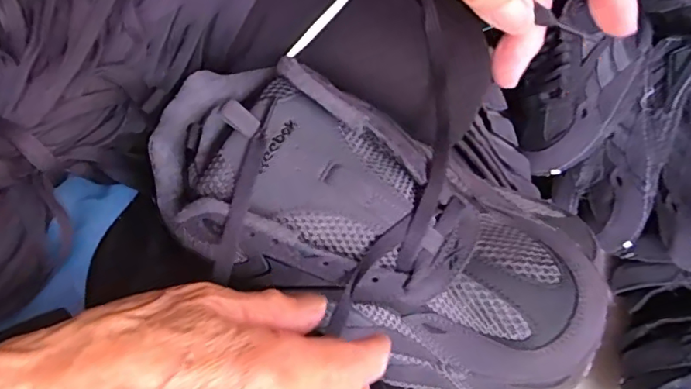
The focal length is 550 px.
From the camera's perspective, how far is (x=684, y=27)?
72.8 cm

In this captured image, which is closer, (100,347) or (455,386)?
(100,347)

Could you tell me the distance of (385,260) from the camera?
0.27m

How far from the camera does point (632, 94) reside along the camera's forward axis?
63.1cm

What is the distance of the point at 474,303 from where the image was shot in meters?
0.27

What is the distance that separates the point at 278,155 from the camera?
26.4cm

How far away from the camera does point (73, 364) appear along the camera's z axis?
0.552 ft

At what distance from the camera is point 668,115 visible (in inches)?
23.97

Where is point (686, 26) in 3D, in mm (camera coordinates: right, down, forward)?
(409, -203, 721)

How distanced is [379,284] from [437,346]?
0.05 m

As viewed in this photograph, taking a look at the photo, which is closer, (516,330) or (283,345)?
(283,345)

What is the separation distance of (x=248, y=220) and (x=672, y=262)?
551mm

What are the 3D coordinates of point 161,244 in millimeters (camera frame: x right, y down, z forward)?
(-105, 29, 305)

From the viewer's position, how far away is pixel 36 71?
26.0cm

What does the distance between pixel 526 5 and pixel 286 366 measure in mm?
177

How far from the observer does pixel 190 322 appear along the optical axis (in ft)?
0.61

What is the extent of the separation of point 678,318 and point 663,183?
0.17 metres

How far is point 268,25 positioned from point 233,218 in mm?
128

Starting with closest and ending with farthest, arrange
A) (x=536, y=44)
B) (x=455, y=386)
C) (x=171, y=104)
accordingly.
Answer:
(x=536, y=44)
(x=171, y=104)
(x=455, y=386)

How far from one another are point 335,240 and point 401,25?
139mm

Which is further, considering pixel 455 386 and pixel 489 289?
pixel 455 386

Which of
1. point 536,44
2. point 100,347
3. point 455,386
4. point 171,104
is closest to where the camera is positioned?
point 100,347

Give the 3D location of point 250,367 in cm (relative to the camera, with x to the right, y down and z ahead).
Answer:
(-3.2, 5.8, 18.2)
